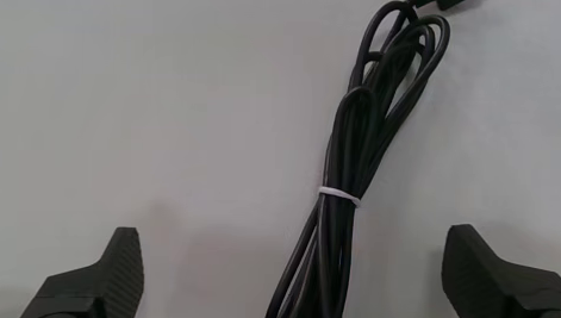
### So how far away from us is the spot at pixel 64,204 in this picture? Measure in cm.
18.0 cm

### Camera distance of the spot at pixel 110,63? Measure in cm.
19.1 cm

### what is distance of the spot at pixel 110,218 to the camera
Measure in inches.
6.9 in

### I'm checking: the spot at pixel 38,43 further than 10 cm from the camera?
yes

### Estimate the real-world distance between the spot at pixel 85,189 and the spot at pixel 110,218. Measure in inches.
0.6 in

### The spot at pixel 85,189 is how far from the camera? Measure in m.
0.180 m

